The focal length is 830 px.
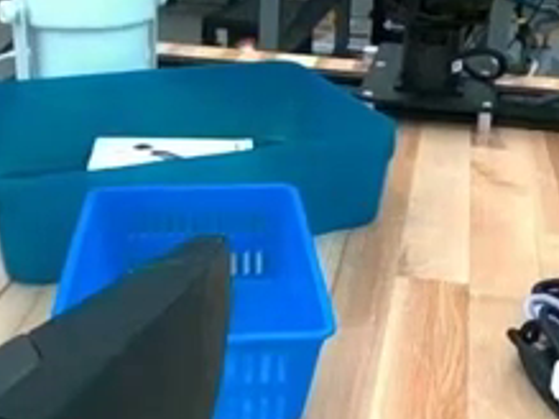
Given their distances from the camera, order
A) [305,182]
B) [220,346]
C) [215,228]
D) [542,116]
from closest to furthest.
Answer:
[220,346] → [215,228] → [305,182] → [542,116]

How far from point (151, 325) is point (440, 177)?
57.7 cm

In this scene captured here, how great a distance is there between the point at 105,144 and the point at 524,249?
12.30 inches

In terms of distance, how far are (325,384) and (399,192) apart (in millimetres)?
239

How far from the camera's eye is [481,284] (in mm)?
491

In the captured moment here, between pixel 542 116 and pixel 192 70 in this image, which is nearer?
pixel 192 70

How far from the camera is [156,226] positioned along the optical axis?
0.47 meters

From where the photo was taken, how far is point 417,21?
73.8 centimetres

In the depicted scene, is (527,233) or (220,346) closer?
(220,346)

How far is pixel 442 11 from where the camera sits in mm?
716

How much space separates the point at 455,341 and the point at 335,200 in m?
0.14

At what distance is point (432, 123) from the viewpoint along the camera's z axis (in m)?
0.76

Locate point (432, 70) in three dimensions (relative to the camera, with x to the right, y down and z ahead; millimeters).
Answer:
(144, -130, 756)

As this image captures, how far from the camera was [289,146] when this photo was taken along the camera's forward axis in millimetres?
505

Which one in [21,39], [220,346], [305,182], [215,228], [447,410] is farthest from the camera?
[21,39]

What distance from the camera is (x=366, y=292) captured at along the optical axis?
18.95 inches

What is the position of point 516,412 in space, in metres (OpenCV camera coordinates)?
(0.111, 0.094, 0.385)

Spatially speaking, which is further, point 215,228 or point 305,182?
point 305,182

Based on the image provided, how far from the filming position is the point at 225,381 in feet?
1.15

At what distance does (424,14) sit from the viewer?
2.368ft

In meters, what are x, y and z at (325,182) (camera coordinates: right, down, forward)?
(0.031, -0.018, 0.530)

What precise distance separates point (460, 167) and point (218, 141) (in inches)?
7.64

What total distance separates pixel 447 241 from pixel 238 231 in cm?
14.8
